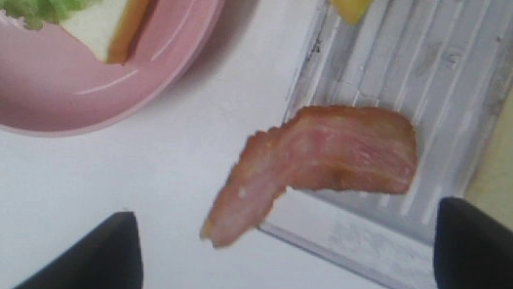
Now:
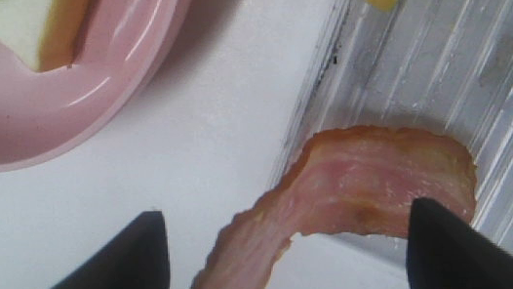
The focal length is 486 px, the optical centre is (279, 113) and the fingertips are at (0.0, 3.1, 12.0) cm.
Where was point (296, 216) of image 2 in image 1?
[290, 168]
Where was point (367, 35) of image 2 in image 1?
[339, 43]
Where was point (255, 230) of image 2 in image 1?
[267, 153]
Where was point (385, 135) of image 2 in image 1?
[352, 112]
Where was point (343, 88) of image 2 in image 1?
[323, 80]
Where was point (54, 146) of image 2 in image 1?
[105, 119]
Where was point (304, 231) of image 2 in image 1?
[295, 185]
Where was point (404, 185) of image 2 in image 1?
[367, 150]
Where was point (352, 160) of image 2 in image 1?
[330, 131]
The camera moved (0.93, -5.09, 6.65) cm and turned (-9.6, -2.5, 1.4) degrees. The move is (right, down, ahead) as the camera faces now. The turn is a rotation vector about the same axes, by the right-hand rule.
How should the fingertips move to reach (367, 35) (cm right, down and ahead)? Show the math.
Same point in image 1: (339, 43)
Lens distortion: small
Without the rotation = (339, 43) rotated by (9.6, 2.5, -1.4) degrees = (361, -46)
Disparity in y = -46 - 35 = -81 px
Pixels from centre = -46 - 113 = -159 px
Depth = (focal length · move down - pixels from centre · move ahead) / disparity = (486 · (-5.09) - (-159) · 6.65) / (-81) = (-2473.74 - (-1057.35)) / (-81) = -1416.39 / (-81) = 17.5 cm
Right of the camera = (x - centre x) · depth / focal length = (367 - 279) · 17.5 / 486 = 3.2 cm
Down from the camera = (y - centre y) · depth / focal length = (35 - 113) · 17.5 / 486 = -2.8 cm
From the fingertips = (right, down, depth) - fingertips = (3.2, -2.8, 17.5) - (0.0, 3.1, 12.0) = (3.2, -5.9, 5.5) cm
Between the fingers? no
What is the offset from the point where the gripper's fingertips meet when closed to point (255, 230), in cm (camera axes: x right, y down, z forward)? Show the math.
Same point in image 1: (267, 153)
Lens distortion: small
Without the rotation = (267, 153) rotated by (9.6, 2.5, -1.4) degrees = (288, 71)
Disparity in y = 71 - 230 = -159 px
Pixels from centre = 71 - 113 = -42 px
Depth = (focal length · move down - pixels from centre · move ahead) / disparity = (486 · (-5.09) - (-42) · 6.65) / (-159) = (-2473.74 - (-279.3)) / (-159) = -2194.44 / (-159) = 13.8 cm
Right of the camera = (x - centre x) · depth / focal length = (255 - 279) · 13.8 / 486 = -0.7 cm
Down from the camera = (y - centre y) · depth / focal length = (230 - 113) · 13.8 / 486 = 3.3 cm
From the fingertips = (right, down, depth) - fingertips = (-0.7, 3.3, 13.8) - (0.0, 3.1, 12.0) = (-0.7, 0.2, 1.8) cm
Between the fingers? no
